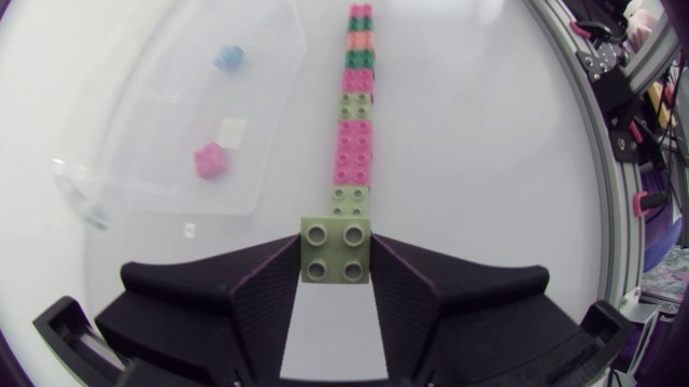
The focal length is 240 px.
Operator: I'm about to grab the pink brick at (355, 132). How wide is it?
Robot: 3.2 cm.
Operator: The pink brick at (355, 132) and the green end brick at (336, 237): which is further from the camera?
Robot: The pink brick.
